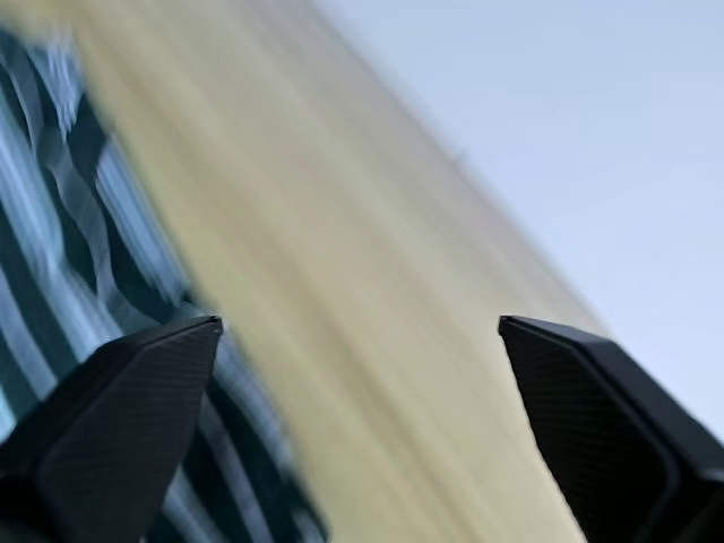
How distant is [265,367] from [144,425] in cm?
9.0

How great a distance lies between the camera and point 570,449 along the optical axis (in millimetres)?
68

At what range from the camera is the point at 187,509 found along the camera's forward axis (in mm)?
114

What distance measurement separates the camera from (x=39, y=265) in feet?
0.403

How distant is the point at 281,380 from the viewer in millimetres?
155

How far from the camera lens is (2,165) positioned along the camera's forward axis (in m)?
0.131

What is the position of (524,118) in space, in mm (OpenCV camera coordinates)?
(223, -238, 472)

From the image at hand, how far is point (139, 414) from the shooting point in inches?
2.53

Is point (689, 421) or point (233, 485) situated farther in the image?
point (233, 485)

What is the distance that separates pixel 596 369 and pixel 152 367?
0.084m

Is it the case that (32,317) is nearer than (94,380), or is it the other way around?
(94,380)

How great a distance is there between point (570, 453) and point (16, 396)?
0.148 m

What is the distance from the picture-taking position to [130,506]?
0.199ft

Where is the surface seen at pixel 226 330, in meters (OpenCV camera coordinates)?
(-0.062, 0.018, 0.157)

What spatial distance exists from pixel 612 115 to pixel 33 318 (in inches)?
22.15

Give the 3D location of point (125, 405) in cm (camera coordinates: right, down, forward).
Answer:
(-4.2, 2.0, 6.1)

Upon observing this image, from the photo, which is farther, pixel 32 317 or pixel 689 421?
pixel 32 317

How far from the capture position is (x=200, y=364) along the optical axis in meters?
0.087

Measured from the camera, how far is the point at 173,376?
0.075m

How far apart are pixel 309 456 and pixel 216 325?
0.270 feet

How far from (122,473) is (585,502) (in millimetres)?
84
